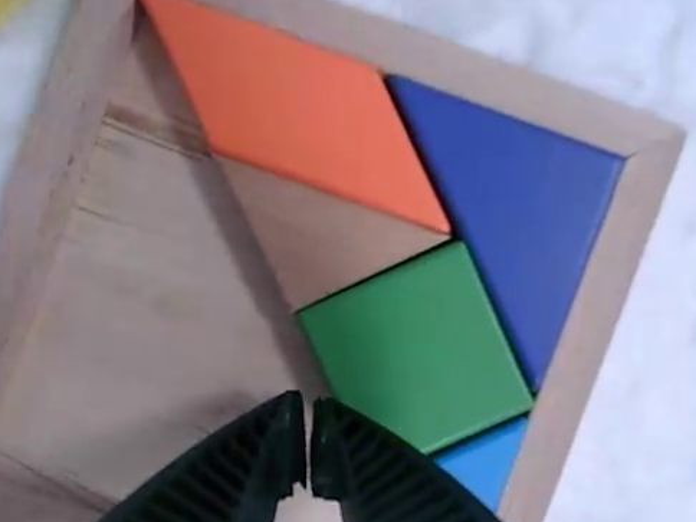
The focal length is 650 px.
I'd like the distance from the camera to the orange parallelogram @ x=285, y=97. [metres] Along the camera's viewing axis, the orange parallelogram @ x=285, y=97 is 0.125 metres out.
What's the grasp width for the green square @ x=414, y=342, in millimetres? The estimated width of the green square @ x=414, y=342 is 34 millimetres.
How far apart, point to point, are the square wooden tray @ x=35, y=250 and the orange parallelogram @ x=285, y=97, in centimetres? Measured in 3D, the distance from the square wooden tray @ x=35, y=250 to the orange parallelogram @ x=285, y=97 is 5.8 centimetres.
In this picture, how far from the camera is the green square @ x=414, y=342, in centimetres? In camera coordinates, the green square @ x=414, y=342 has a depth of 12.6 centimetres.
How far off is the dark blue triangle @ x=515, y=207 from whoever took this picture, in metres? The range from the camera to the dark blue triangle @ x=515, y=207 is 0.125 metres.
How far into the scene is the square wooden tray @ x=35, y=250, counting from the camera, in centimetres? The square wooden tray @ x=35, y=250 has a depth from the camera of 13.1 centimetres.
